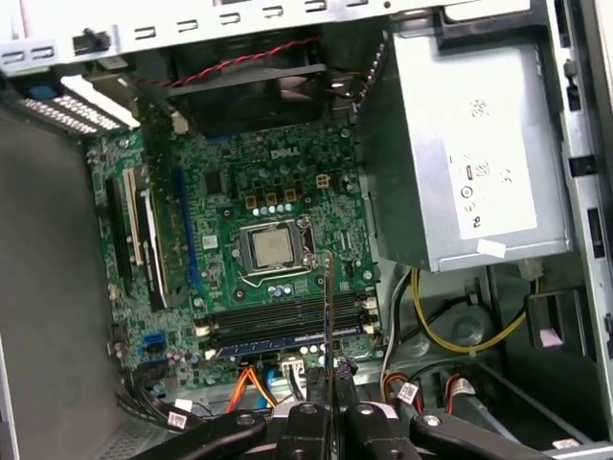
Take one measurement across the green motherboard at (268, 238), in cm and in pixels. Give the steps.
Physical size ≈ 24.3 cm
Endpoints: (103, 257), (366, 227)
Apparent size = √((366 - 103)² + (257 - 227)²) = 265 px
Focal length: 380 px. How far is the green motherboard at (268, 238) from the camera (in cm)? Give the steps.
Distance from the camera = focal length × physical size / apparent size = 380 × 24.3 / 265 = 34.8 cm
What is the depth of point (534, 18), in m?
0.197
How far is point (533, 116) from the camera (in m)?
0.206
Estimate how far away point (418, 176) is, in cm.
20.7
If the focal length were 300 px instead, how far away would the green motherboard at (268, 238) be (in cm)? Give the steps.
Distance from the camera = focal length × physical size / apparent size = 300 × 24.3 / 265 = 27.5 cm
